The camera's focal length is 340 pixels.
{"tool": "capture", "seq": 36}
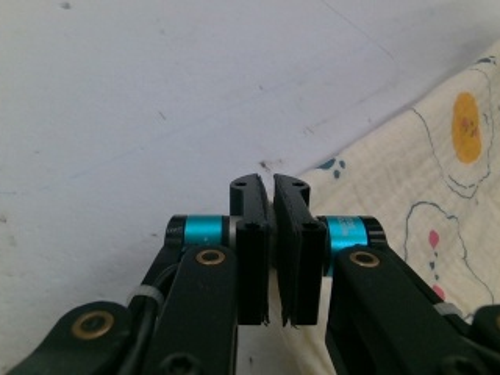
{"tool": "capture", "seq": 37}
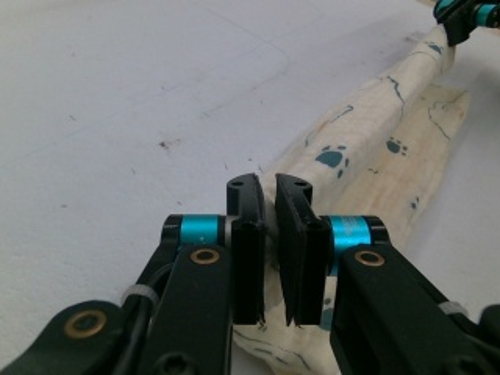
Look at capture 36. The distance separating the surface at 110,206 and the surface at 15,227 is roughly 3.4 centimetres.
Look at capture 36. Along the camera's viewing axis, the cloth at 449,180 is 19.6 centimetres out.
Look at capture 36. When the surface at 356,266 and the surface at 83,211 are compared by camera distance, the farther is the surface at 83,211.
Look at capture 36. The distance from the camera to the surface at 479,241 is 18.4 centimetres.
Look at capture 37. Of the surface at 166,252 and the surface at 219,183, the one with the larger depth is the surface at 219,183.
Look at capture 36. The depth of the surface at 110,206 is 13.6 centimetres.
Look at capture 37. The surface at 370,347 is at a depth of 6.3 centimetres.
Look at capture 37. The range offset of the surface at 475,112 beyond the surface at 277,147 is 9.0 centimetres.
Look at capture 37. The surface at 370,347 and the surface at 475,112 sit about 31.9 centimetres from each other.
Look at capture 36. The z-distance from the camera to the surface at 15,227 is 12.1 centimetres.
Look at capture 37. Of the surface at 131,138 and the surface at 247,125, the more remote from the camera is the surface at 247,125.
